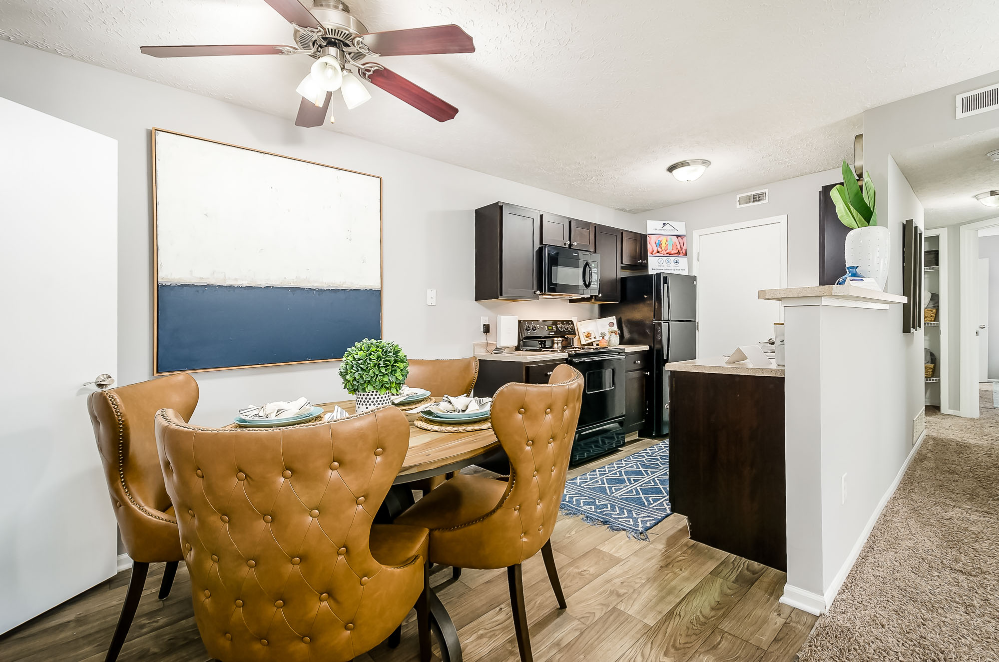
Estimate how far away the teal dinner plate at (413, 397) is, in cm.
207.8
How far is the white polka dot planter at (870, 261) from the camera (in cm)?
225.8
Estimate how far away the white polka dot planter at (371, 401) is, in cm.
175.2
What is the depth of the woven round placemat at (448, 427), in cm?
162.2
